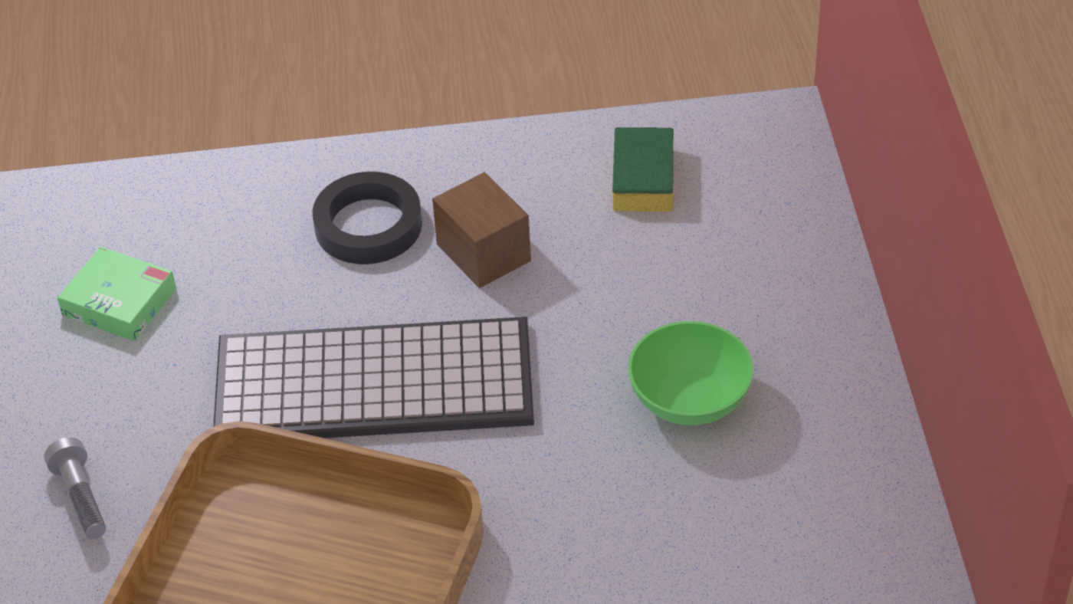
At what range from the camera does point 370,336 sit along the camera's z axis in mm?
2134

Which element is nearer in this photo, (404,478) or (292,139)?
(404,478)

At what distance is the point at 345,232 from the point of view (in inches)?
87.47

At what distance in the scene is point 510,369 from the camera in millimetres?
2100

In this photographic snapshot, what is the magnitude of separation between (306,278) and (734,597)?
1.861ft

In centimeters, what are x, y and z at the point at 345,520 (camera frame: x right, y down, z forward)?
(-17.4, 19.9, 200.1)

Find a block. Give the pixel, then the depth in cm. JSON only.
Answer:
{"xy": [482, 229], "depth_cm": 215.8}

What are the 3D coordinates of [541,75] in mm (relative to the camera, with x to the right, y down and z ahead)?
(7, -340, 3314)

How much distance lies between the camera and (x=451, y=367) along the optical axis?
210.5cm

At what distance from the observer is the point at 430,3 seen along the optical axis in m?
3.438

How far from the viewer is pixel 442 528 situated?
1991mm

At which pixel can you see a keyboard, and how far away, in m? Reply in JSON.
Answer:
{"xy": [378, 378], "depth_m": 2.097}

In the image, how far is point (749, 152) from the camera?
2315 mm

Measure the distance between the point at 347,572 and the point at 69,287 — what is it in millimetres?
445

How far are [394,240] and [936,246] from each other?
1.877 ft

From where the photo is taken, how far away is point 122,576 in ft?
6.303

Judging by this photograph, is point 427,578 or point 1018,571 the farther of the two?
point 427,578

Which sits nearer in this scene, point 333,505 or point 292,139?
point 333,505

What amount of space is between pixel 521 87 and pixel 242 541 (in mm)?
1434
